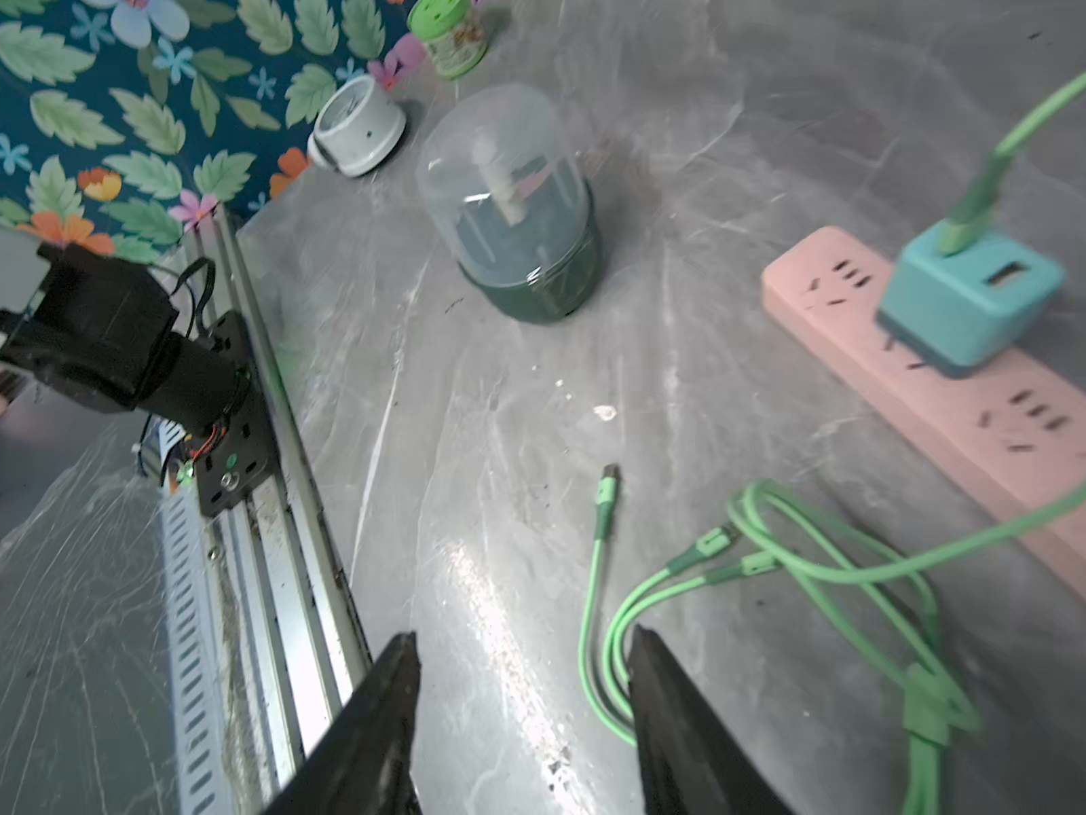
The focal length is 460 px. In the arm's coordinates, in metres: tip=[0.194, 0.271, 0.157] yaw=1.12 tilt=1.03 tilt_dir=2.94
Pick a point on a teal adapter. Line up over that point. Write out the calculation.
Teal adapter: pixel (961, 301)
Where the gripper would land: (631, 670)
Error right in the image ≈ 0.138 m
Error up in the image ≈ 0.105 m
Image right, in the arm's axes = (cos(yaw), sin(yaw)) = (cos(1.12), sin(1.12)) = (0.436, 0.900)
Image up, in the arm's axes = (-sin(yaw), cos(yaw)) = (-0.900, 0.436)
Move = error right × image right + error up × image up = 0.138 × (0.436, 0.900) + 0.105 × (-0.900, 0.436) = (-0.034, 0.170) m
New position = tip + move = (0.194, 0.271) + (-0.034, 0.170) = (0.160, 0.441) m
Distance to move = √((-0.034)² + 0.170²) = 0.173 m
Lined up before the move (within 0.02 m)? 0.173 ≥ 0.02, so no
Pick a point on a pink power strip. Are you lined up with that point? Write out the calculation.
Pink power strip: pixel (1011, 431)
Where the gripper would land: (631, 670)
Error right in the image ≈ 0.156 m
Error up in the image ≈ 0.073 m
Image right, in the arm's axes = (cos(yaw), sin(yaw)) = (cos(1.12), sin(1.12)) = (0.436, 0.900)
Image up, in the arm's axes = (-sin(yaw), cos(yaw)) = (-0.900, 0.436)
Move = error right × image right + error up × image up = 0.156 × (0.436, 0.900) + 0.073 × (-0.900, 0.436) = (0.002, 0.172) m
New position = tip + move = (0.194, 0.271) + (0.002, 0.172) = (0.196, 0.443) m
Distance to move = √(0.002² + 0.172²) = 0.172 m
Lined up (within 0.02 m)? 0.172 ≥ 0.02, so no
